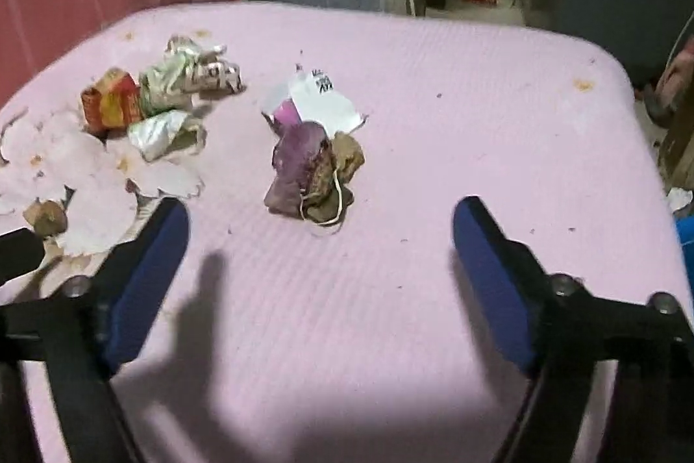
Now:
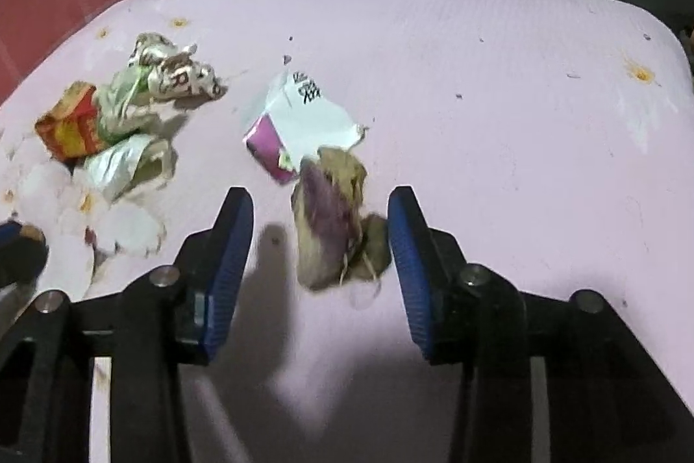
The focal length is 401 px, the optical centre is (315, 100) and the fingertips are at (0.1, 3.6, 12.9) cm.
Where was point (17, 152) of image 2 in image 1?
[47, 124]
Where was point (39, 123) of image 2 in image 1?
[86, 93]
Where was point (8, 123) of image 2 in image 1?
[31, 102]
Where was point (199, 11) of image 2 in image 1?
[218, 25]
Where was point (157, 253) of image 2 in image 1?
[199, 197]
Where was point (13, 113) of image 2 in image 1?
[36, 96]
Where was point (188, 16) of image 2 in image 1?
[209, 28]
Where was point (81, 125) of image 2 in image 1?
[123, 99]
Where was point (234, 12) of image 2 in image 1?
[251, 28]
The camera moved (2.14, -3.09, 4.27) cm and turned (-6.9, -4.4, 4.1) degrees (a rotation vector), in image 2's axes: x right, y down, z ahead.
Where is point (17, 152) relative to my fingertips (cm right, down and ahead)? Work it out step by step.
Match in image 1: (47, 124)
Lens distortion: too large to triangulate
Depth ≈ 19.3 cm
Right of the camera ≈ -18.2 cm
Down from the camera ≈ 3.2 cm
From the fingertips = (right, down, depth) − fingertips = (-18.2, 3.2, 19.3) − (0.1, 3.6, 12.9) = (-18.3, -0.4, 6.4) cm
Would closing now pinch that exact spot? no
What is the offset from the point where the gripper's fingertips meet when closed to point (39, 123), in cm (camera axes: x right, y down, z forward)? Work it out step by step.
Match in image 1: (86, 93)
Lens distortion: too large to triangulate
Depth ≈ 16.4 cm
Right of the camera ≈ -13.7 cm
Down from the camera ≈ 1.2 cm
From the fingertips = (right, down, depth) − fingertips = (-13.7, 1.2, 16.4) − (0.1, 3.6, 12.9) = (-13.8, -2.4, 3.5) cm
Would closing now pinch that exact spot? no
